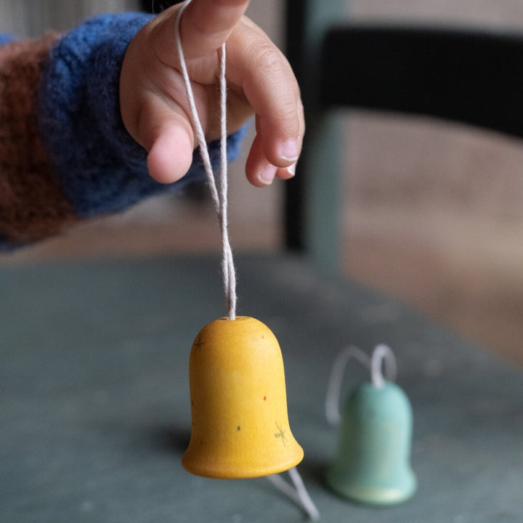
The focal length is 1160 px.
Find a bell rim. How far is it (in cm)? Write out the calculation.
Position in the image: (242, 468)
Endpoints: (187, 471), (302, 459)
Span in pixels = sqrt((302 - 187)^2 + (471 - 459)^2) = 116 px
True span ≈ 3.1 cm
Depth = focal length * true span / span in pixels = 1160 * 3.1 / 116 = 31.0 cm
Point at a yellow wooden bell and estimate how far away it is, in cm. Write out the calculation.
Position in the image: (238, 403)
Endpoints: (232, 320), (244, 477)
Span in pixels = sqrt((244 - 232)^2 + (477 - 320)^2) = 157 px
True span ≈ 4.4 cm
Depth = focal length * true span / span in pixels = 1160 * 4.4 / 157 = 32.5 cm
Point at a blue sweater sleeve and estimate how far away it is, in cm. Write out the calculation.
Position in the image: (99, 120)
Endpoints: (77, 27), (122, 209)
Span in pixels = sqrt((122 - 77)^2 + (209 - 27)^2) = 187 px
True span ≈ 6.7 cm
Depth = focal length * true span / span in pixels = 1160 * 6.7 / 187 = 41.6 cm
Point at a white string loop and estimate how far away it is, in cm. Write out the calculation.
Position in the image: (365, 362)
Endpoints: (325, 404), (388, 346)
Span in pixels = sqrt((388 - 325)^2 + (404 - 346)^2) = 86 px
True span ≈ 3.8 cm
Depth = focal length * true span / span in pixels = 1160 * 3.8 / 86 = 51.3 cm
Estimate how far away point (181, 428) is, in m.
0.47
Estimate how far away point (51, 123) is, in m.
0.42
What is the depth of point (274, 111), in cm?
33.8
